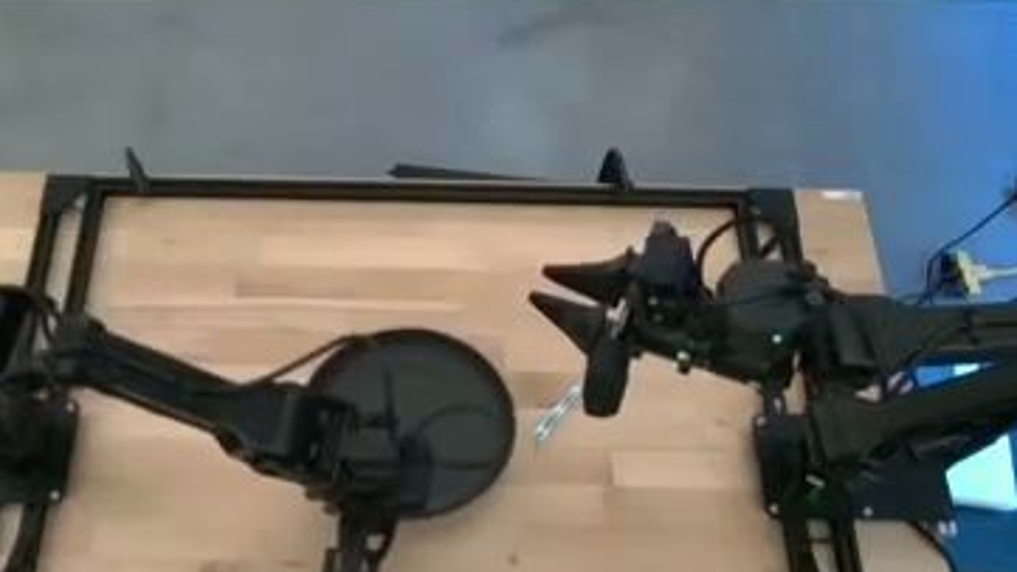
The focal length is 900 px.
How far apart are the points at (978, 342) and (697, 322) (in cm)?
21.1
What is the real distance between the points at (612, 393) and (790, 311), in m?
0.145
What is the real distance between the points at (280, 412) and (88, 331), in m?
0.168
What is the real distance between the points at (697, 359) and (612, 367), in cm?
8.4
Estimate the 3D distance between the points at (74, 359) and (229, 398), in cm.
12.8
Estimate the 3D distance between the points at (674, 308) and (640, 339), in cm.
6.9
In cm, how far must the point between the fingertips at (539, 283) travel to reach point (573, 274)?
3.0
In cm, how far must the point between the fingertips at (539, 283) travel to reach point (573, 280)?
3.1
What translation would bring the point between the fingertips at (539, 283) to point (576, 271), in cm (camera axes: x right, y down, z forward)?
3.1, -0.9, -0.7
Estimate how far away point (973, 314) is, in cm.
69.8
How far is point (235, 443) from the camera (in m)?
0.741
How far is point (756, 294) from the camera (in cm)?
64.4
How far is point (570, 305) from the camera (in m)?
0.759
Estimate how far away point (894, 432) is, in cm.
87.6
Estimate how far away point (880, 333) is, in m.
0.696
